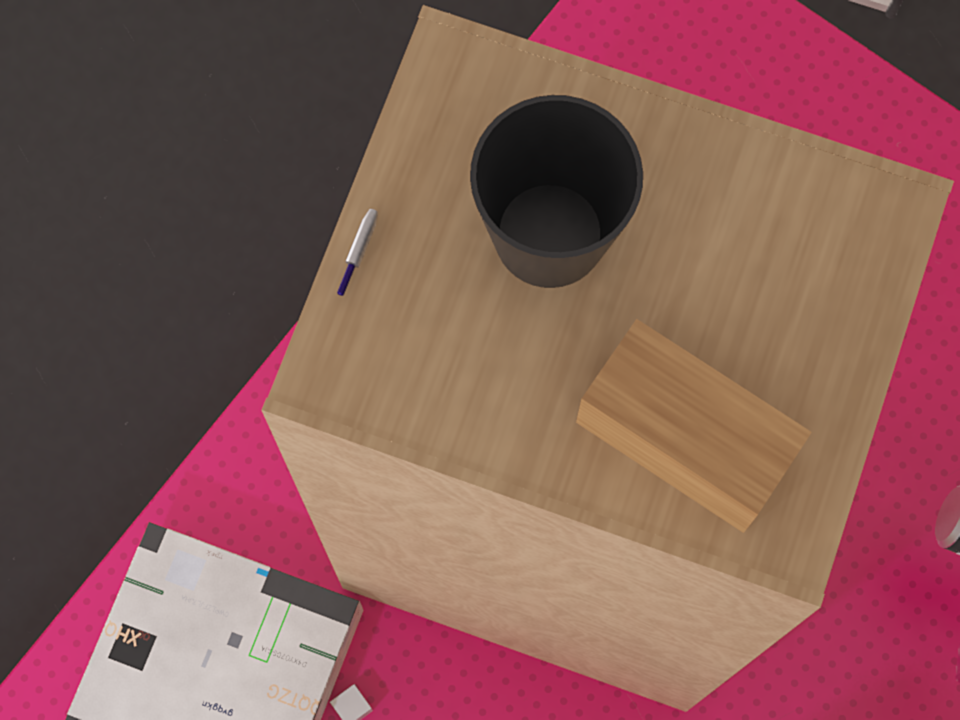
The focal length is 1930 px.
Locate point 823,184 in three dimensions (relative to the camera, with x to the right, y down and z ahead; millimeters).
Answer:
(185, -95, 1042)

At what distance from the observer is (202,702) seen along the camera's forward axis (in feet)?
5.082

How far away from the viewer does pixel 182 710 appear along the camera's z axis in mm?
1547

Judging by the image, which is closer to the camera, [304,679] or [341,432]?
[341,432]

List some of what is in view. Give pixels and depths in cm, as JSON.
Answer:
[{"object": "plug", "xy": [358, 248], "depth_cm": 102.4}, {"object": "block", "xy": [691, 425], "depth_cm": 95.4}]

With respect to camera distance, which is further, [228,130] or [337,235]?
[228,130]

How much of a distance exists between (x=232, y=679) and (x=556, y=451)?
2.083ft

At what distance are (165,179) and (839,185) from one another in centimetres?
151.8

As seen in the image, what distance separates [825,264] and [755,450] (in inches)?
5.26

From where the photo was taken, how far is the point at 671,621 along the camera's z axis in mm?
1191

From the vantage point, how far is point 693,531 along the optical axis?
39.11 inches

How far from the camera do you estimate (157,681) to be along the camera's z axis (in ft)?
5.095

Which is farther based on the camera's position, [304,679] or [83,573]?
[83,573]

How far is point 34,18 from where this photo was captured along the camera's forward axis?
8.173 feet

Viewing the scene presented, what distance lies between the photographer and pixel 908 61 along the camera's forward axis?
2.479 metres

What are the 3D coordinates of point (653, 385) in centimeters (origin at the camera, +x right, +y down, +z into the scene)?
(8.6, 1.3, 95.9)

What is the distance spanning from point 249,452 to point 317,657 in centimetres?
20.3

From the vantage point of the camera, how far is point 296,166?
2.440m
